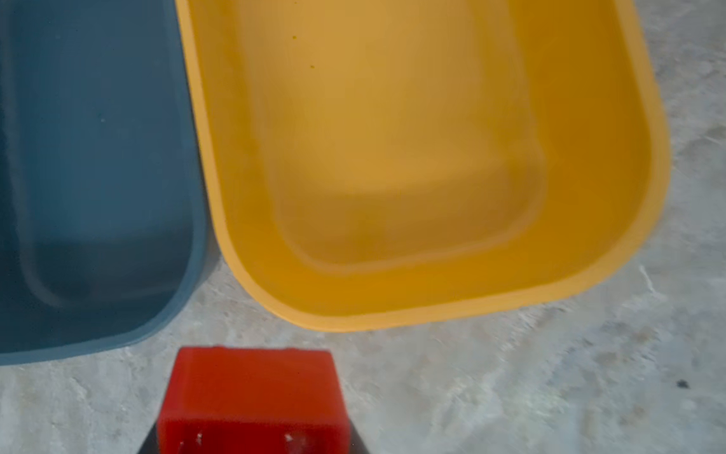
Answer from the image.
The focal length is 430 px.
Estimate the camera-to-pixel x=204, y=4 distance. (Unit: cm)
19 centimetres.

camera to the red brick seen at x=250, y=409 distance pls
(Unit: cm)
7 centimetres.

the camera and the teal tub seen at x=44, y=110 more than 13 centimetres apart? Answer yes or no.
Yes.

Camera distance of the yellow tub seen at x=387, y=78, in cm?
23 centimetres.

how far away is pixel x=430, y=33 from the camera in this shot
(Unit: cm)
23 centimetres.

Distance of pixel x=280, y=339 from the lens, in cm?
24 centimetres.

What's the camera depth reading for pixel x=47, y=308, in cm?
22 centimetres.

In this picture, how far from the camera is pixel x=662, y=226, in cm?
24 centimetres.

